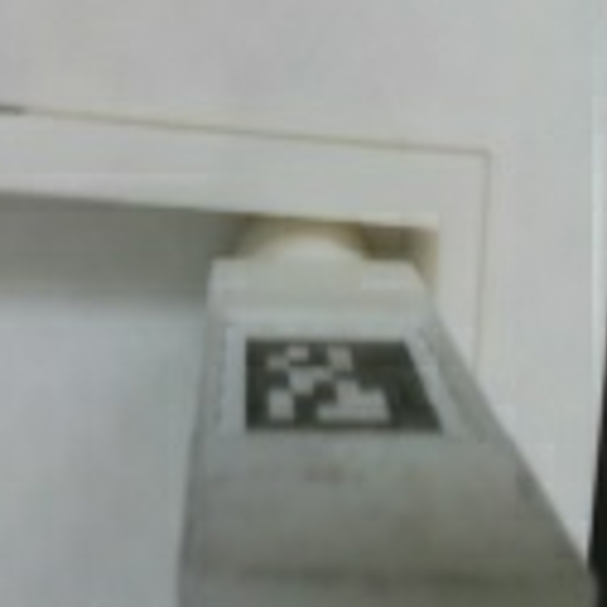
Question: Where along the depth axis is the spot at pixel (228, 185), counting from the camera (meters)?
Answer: Close to 0.114 meters.

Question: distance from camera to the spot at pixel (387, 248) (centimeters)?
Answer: That's 12.2 centimeters.

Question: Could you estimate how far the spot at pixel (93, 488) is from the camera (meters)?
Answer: The camera is 0.146 meters from the spot at pixel (93, 488).

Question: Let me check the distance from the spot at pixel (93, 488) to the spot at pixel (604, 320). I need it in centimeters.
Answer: That's roughly 9.3 centimeters.

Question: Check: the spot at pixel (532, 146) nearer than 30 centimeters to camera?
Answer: yes

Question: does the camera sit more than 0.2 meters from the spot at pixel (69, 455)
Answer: no

